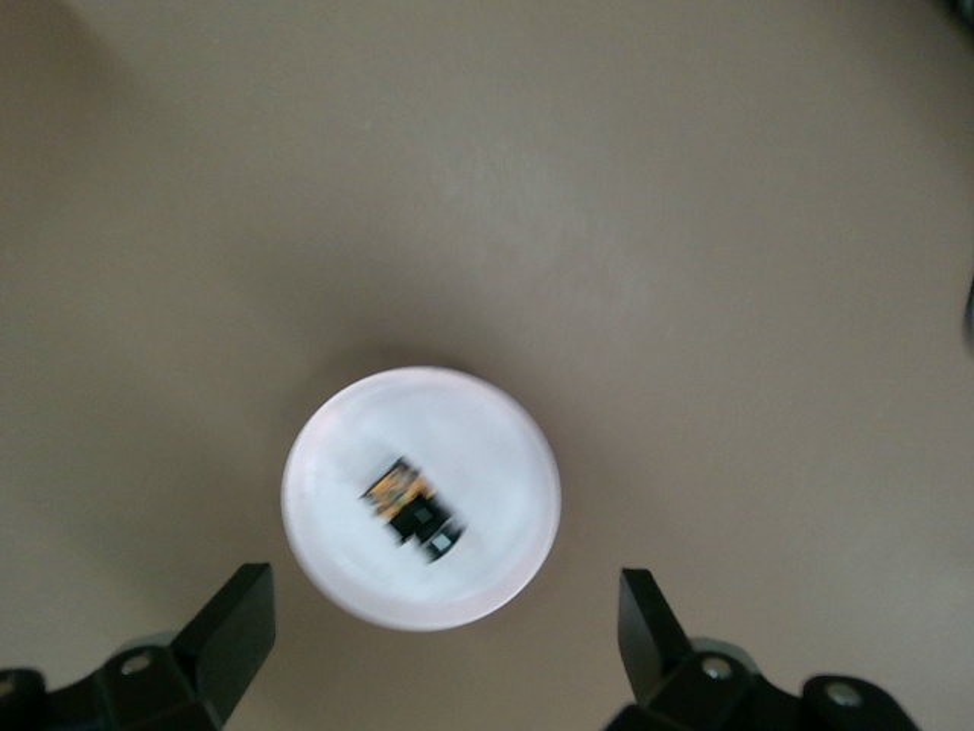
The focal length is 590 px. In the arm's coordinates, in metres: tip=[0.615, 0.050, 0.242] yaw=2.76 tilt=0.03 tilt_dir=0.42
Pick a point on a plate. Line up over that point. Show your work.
Plate: pixel (490, 454)
Going straight down, the gripper lands at: (478, 408)
Offset right in the image ≈ 0.008 m
Offset up in the image ≈ -0.032 m
Image right, in the arm's axes = (cos(yaw), sin(yaw)) = (cos(2.76), sin(2.76)) = (-0.928, 0.372)
Image up, in the arm's axes = (-sin(yaw), cos(yaw)) = (-0.372, -0.928)
Move = offset right × image right + offset up × image up = 0.008 × (-0.928, 0.372) + (-0.032) × (-0.372, -0.928) = (0.004, 0.033) m
Goal = tip + move = (0.615, 0.050) + (0.004, 0.033) = (0.619, 0.083) m
Distance to move = √(0.004² + 0.033²) = 0.033 m
Lined up before the move (within 0.02 m)? 0.033 ≥ 0.02, so no
